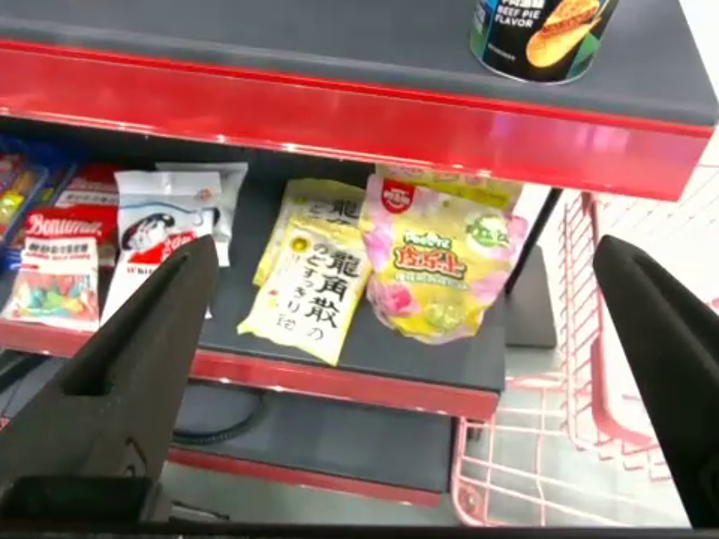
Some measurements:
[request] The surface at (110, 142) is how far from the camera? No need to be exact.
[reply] 771 millimeters.
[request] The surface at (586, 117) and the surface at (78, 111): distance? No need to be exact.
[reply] 265 millimeters.
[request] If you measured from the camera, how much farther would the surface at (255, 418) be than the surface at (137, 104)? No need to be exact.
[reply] 717 millimeters.
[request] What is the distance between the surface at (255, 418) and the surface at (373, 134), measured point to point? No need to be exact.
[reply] 836 millimeters.
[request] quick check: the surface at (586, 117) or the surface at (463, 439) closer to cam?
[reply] The surface at (586, 117).
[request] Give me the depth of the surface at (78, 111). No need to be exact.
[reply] 261 millimeters.
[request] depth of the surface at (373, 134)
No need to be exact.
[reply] 254 millimeters.
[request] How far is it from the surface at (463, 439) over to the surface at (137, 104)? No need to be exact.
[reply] 876 millimeters.
